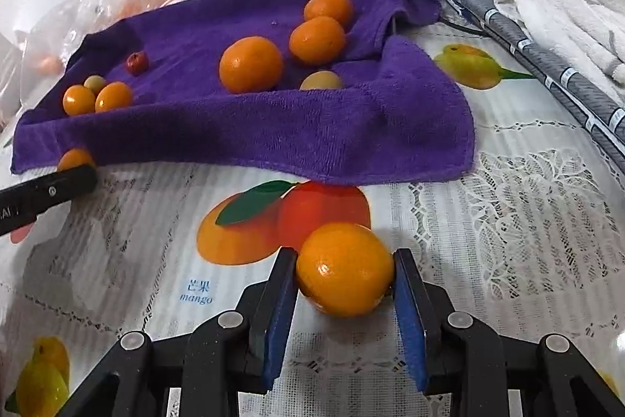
If they were exactly equal in size, which would fill less of the frame: the orange @ <345, 269> or the small red fruit @ <137, 61>?
a) the orange
b) the small red fruit
-> b
Scanning the image column by column from left to right, which do you reach first, the small red fruit @ <137, 61> or the orange @ <345, 269>?
a) the orange
b) the small red fruit
-> b
Which is safer from a crop that removes the top part of the photo, the orange @ <345, 269> or the small red fruit @ <137, 61>?
a) the small red fruit
b) the orange
-> b
If someone accidentally deleted half the image and the small red fruit @ <137, 61> vanished, which half went, right or left?
a) right
b) left
-> b
Suppose the gripper picks items starting from the bottom of the frame and working up. Which of the orange @ <345, 269> or the small red fruit @ <137, 61> does it pick first?
a) the orange
b) the small red fruit
-> a
